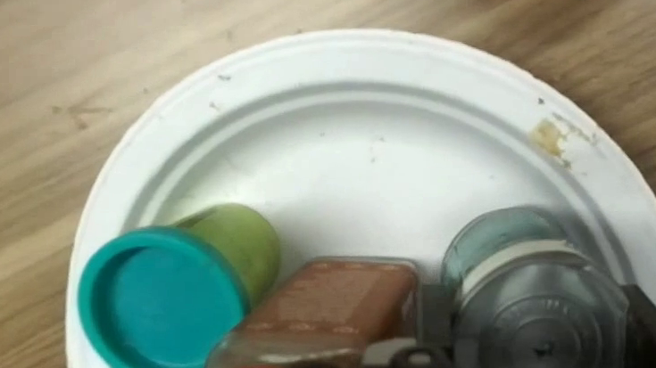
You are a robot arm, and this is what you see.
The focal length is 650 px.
Which one's further back, the green-labelled jar at (x=551, y=358) or the spot at (x=469, y=185)? Answer in a sentence.

It would be the spot at (x=469, y=185).

which is deeper the spot at (x=502, y=45) or the spot at (x=128, y=123)
Answer in a sentence.

That would be the spot at (x=128, y=123).

How much distance separates the camera from the white plate at (x=374, y=152)? A rough figure will do. Tell me briefly.

22cm, roughly.

